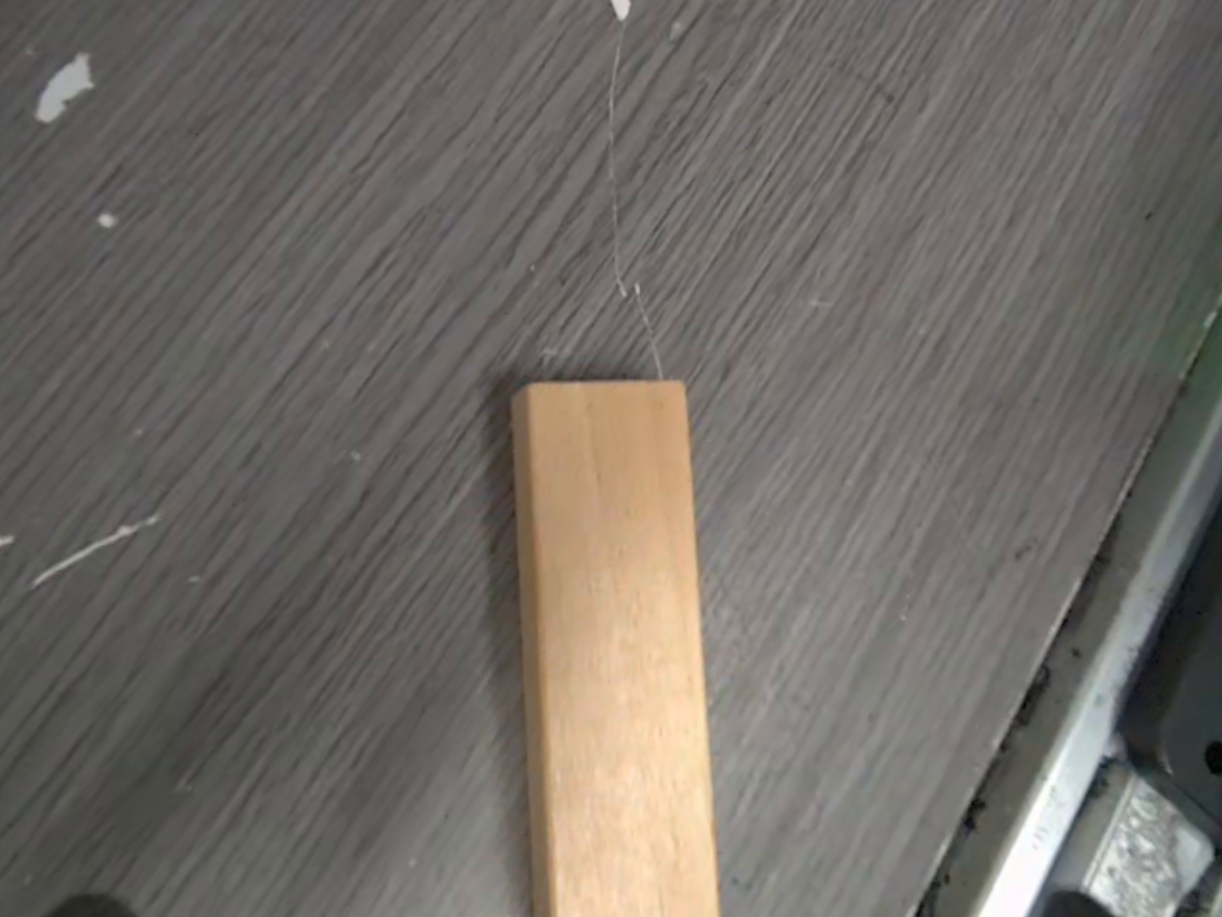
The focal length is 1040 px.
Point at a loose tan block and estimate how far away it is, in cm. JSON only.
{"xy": [620, 669], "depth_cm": 17.7}
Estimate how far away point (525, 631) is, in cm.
18.1
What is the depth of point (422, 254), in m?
0.19
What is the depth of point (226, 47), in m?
0.18
